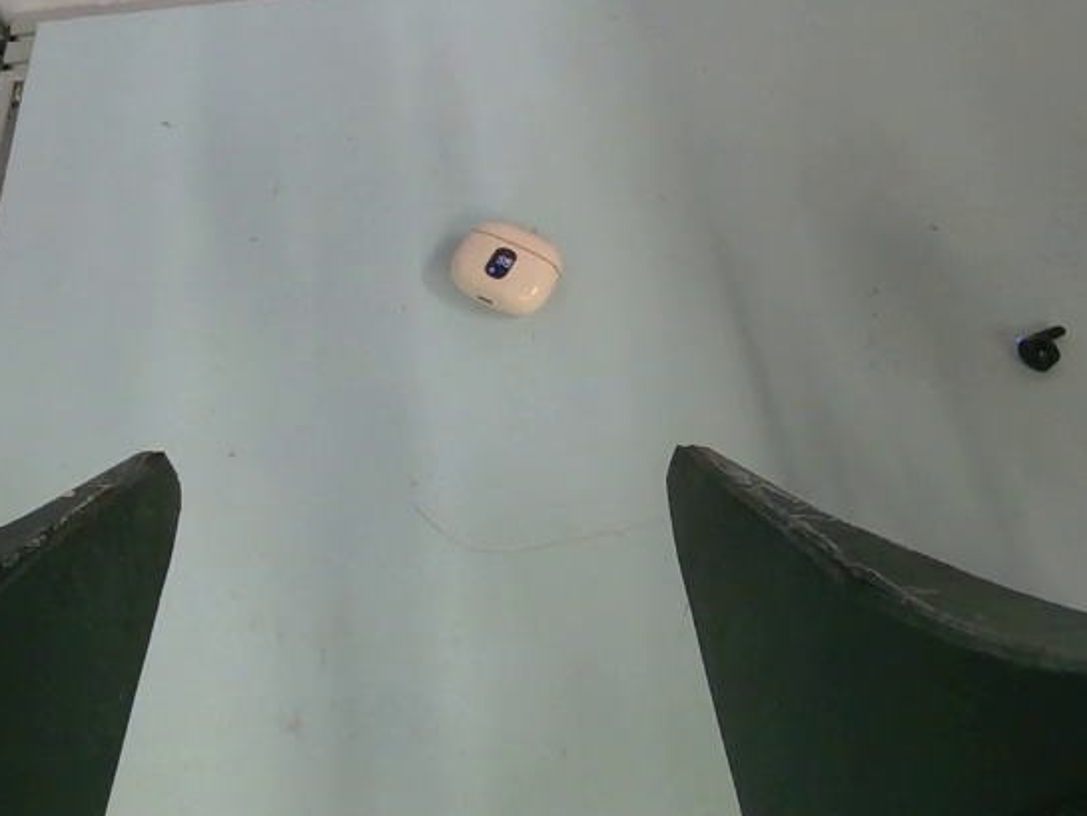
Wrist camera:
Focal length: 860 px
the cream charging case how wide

To fit around the cream charging case, the fingers should spread 51 mm.

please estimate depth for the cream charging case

The cream charging case is at a depth of 436 mm.

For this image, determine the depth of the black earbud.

Measured from the camera, the black earbud is 412 mm away.

